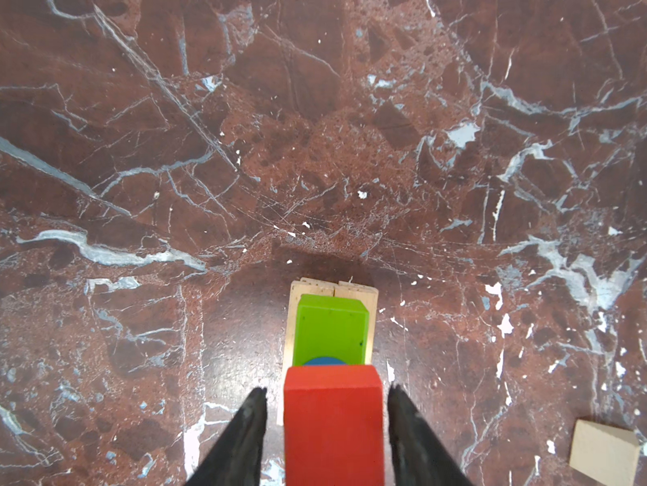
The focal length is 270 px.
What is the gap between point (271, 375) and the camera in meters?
0.183

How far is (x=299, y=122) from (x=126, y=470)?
24.9cm

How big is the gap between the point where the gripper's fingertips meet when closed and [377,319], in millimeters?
98

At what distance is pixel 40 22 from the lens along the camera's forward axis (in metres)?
0.186

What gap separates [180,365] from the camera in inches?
7.22

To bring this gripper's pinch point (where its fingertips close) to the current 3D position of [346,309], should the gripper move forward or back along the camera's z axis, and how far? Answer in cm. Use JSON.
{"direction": "forward", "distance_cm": 1.8}

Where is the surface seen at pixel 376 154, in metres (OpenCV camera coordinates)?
(0.036, -0.056, 0.186)

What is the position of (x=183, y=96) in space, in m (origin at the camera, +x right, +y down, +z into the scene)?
(-0.094, -0.092, 0.186)

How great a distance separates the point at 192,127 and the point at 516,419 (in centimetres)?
28.7

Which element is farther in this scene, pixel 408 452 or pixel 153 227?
pixel 153 227

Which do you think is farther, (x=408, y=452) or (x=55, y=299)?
(x=55, y=299)

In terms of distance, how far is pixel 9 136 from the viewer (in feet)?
0.607

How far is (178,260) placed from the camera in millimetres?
184

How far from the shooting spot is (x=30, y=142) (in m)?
0.185

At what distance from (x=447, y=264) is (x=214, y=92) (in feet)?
0.630

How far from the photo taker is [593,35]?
0.614 ft

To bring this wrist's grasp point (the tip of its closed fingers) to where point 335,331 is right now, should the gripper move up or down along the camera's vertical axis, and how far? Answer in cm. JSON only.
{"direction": "up", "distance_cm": 1.7}

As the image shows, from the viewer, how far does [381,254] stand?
185 millimetres

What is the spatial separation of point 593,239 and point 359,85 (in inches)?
7.37

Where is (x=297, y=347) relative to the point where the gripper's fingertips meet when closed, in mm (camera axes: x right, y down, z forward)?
(-10, -11, 18)

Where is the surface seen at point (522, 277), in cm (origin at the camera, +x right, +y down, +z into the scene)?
(13.5, 2.2, 18.5)

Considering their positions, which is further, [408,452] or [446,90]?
[446,90]

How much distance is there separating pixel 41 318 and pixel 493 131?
0.328 metres

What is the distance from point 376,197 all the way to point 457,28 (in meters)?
0.121

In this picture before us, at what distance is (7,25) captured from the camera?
18.6 centimetres
